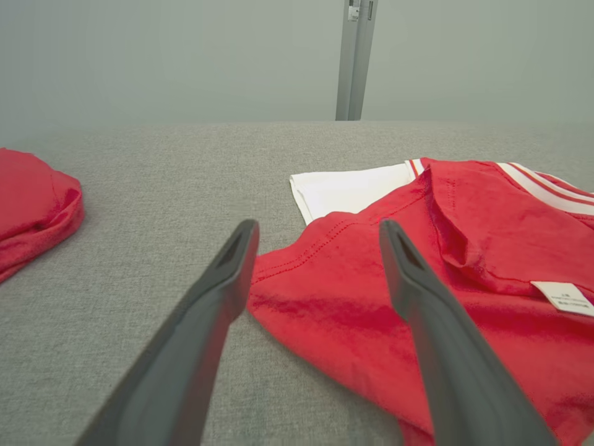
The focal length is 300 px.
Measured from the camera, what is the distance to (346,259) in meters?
0.192

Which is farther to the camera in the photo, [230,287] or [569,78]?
[569,78]

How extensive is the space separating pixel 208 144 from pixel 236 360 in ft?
0.864

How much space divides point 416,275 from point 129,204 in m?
0.256

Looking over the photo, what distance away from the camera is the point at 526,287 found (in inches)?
7.22

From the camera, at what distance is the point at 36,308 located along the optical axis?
0.188 m

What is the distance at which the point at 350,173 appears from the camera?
0.296 m

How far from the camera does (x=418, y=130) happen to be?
15.66 inches

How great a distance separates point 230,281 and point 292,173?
0.232 meters

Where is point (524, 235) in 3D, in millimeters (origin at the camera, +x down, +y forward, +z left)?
(9, 208, -164)

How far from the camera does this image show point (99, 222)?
0.807 ft

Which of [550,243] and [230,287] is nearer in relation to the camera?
[230,287]

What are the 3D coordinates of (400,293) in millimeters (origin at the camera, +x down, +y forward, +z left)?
(19, 83, -29)

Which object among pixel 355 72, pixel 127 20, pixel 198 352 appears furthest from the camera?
pixel 355 72

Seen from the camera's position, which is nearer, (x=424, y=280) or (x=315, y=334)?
(x=424, y=280)

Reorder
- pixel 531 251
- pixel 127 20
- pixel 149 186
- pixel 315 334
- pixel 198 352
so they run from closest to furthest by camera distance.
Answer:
1. pixel 198 352
2. pixel 315 334
3. pixel 531 251
4. pixel 149 186
5. pixel 127 20

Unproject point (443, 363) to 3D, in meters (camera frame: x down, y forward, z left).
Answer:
(0.030, 0.064, -0.032)

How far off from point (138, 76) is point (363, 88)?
507mm

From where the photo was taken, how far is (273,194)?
0.274 metres

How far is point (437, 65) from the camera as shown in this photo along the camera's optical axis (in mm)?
689

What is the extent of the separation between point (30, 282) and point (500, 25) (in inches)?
36.34

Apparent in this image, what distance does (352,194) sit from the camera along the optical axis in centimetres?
26.9

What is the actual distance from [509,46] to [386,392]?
0.867 meters
